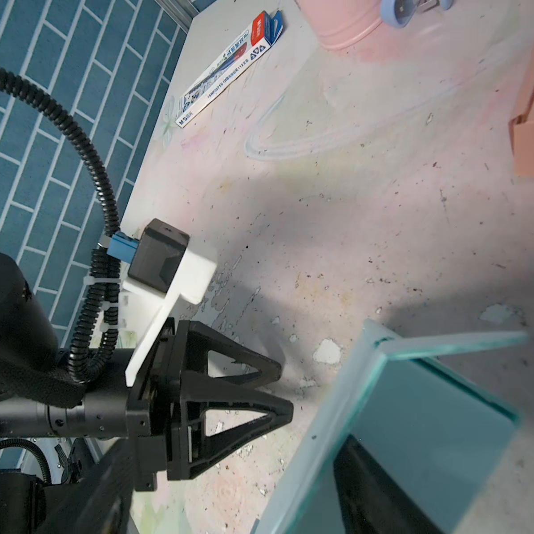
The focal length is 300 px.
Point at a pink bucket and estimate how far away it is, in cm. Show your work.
Position in the image: (342, 21)
Opposite edges: (309, 24), (378, 24)
Size in the image = 378 - 309 = 69 px
Physical size: about 6.1 cm
Distance = focal length * physical size / size in the image = 300 * 6.1 / 69 = 26.5 cm
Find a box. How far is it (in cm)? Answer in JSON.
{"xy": [256, 39], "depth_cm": 38.3}
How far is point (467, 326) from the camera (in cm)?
17.3
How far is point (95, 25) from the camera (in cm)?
54.5
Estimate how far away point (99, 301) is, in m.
0.178
